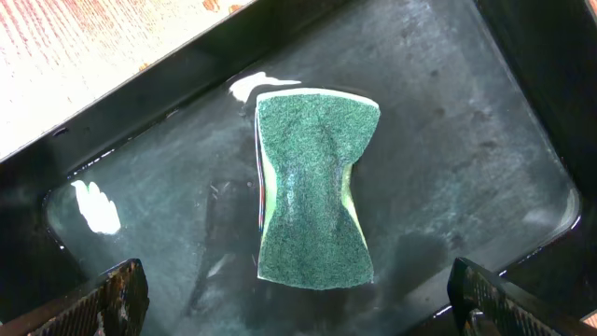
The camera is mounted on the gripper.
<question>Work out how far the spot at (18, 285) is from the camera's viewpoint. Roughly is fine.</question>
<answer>It's 5in away.</answer>
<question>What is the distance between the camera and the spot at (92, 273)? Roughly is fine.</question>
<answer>Roughly 6in.</answer>
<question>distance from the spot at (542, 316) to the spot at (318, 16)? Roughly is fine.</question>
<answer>About 6in, straight-line.</answer>
